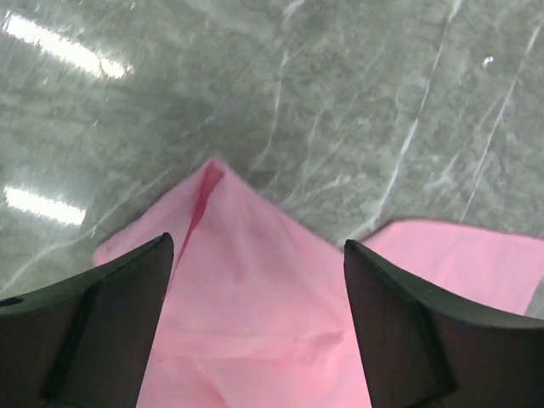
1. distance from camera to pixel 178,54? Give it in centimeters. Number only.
20.3
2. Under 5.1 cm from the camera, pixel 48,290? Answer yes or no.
No.
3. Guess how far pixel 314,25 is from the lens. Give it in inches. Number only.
8.9
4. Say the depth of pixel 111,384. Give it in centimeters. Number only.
9.4
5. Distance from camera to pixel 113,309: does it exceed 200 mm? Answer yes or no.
No.
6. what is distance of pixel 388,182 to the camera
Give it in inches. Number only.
11.5
